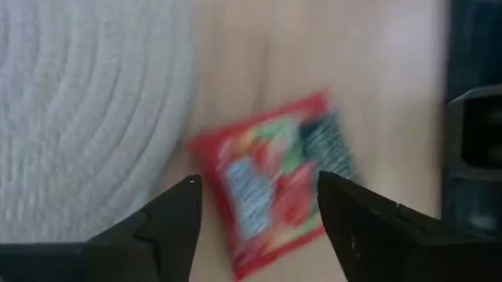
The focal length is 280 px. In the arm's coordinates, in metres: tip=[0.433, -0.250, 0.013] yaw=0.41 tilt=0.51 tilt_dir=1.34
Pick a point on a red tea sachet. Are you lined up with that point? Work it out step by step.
Red tea sachet: pixel (281, 180)
Going straight down, the gripper lands at: (254, 178)
Gap right in the picture ≈ 0.013 m
Gap up in the picture ≈ -0.001 m
Picture right, in the arm's axes = (cos(yaw), sin(yaw)) = (cos(0.41), sin(0.41)) = (0.917, 0.399)
Picture up, in the arm's axes = (-sin(yaw), cos(yaw)) = (-0.399, 0.917)
Move = gap right · picture right + gap up · picture up = 0.013 · (0.917, 0.399) + (-0.001) · (-0.399, 0.917) = (0.012, 0.004) m
New position = tip + move = (0.433, -0.250) + (0.012, 0.004) = (0.445, -0.246) m
Distance to move = √(0.012² + 0.004²) = 0.013 m
Lined up (within 0.02 m)? 0.013 < 0.02, so yes
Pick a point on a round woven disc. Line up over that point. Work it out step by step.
Round woven disc: pixel (60, 104)
Going straight down, the gripper lands at: (254, 178)
Gap right in the picture ≈ -0.073 m
Gap up in the picture ≈ 0.028 m
Picture right, in the arm's axes = (cos(yaw), sin(yaw)) = (cos(0.41), sin(0.41)) = (0.917, 0.399)
Picture up, in the arm's axes = (-sin(yaw), cos(yaw)) = (-0.399, 0.917)
Move = gap right · picture right + gap up · picture up = -0.073 · (0.917, 0.399) + 0.028 · (-0.399, 0.917) = (-0.078, -0.003) m
New position = tip + move = (0.433, -0.250) + (-0.078, -0.003) = (0.355, -0.253) m
Distance to move = √((-0.078)² + (-0.003)²) = 0.078 m
Lined up before the move (within 0.02 m)? 0.078 ≥ 0.02, so no
